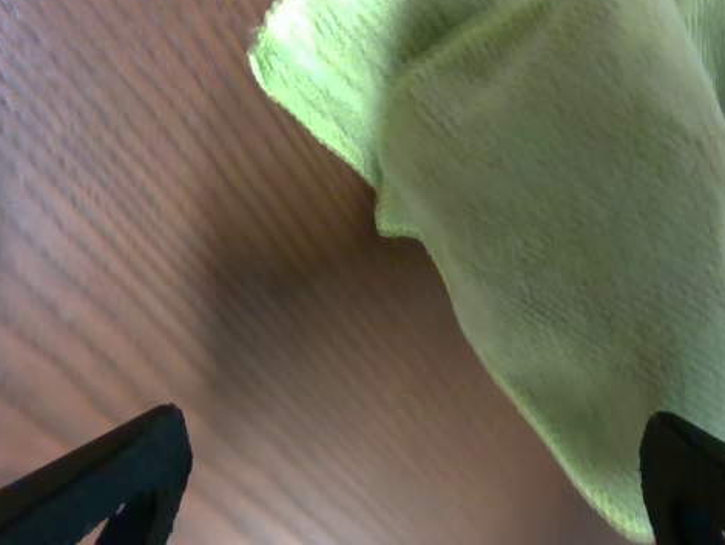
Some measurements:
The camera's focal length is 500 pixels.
### Robot: what's my move to the cloth at <579, 128> in my own frame, on all axes?
(A) left: 3.7 centimetres / down: 5.3 centimetres / forward: 4.0 centimetres
(B) right: 3.7 centimetres / down: 5.3 centimetres / forward: 4.0 centimetres
(C) left: 3.7 centimetres / up: 5.3 centimetres / forward: 4.0 centimetres
(D) right: 3.7 centimetres / up: 5.3 centimetres / forward: 4.0 centimetres
(D)

